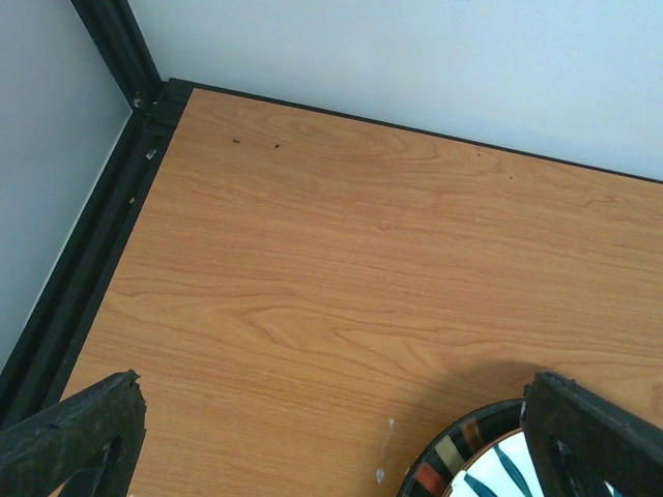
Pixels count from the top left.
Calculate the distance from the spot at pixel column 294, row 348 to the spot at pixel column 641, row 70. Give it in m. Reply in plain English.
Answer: From the spot at pixel column 294, row 348 to the spot at pixel column 641, row 70 it is 0.322 m.
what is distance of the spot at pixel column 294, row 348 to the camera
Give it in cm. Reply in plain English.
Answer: The distance between the lens and the spot at pixel column 294, row 348 is 29.7 cm.
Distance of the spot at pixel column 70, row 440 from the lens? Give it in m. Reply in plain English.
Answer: The distance from the camera to the spot at pixel column 70, row 440 is 0.069 m.
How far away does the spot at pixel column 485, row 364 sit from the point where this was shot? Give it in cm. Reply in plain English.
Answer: The spot at pixel column 485, row 364 is at a depth of 30.1 cm.
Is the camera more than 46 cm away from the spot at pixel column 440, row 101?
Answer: no
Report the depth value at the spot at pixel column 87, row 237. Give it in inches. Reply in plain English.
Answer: The z-distance from the camera to the spot at pixel column 87, row 237 is 13.7 in.
